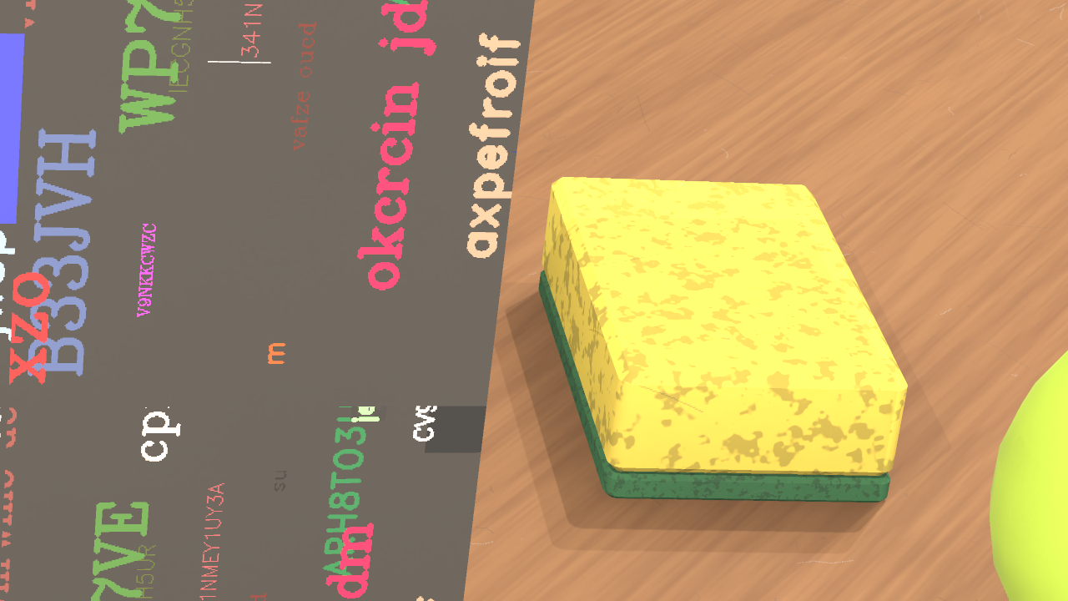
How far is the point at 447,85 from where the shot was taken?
0.52 metres

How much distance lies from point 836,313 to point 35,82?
264 mm

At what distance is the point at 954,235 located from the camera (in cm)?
83.7

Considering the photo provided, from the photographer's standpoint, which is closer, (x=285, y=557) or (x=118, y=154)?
(x=118, y=154)

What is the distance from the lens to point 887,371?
0.71 m

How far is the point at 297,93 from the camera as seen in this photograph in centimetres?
51.4

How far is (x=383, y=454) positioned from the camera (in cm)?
54.8

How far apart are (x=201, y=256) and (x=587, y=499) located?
0.20 meters

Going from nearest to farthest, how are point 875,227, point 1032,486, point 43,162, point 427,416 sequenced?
point 43,162, point 427,416, point 1032,486, point 875,227

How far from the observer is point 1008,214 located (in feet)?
2.79

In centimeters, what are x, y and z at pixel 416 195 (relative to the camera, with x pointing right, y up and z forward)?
(-1.8, 1.6, 52.7)

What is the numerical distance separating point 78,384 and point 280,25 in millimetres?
67

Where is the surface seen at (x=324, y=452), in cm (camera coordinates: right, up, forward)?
(-3.4, -2.4, 54.5)

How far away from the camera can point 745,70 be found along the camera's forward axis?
2.999ft

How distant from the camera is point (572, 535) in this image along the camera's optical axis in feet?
2.27

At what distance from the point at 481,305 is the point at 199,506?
5.6cm

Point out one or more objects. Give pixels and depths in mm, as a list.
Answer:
- sponge (717,343): 709 mm

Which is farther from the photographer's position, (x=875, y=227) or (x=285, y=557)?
(x=875, y=227)
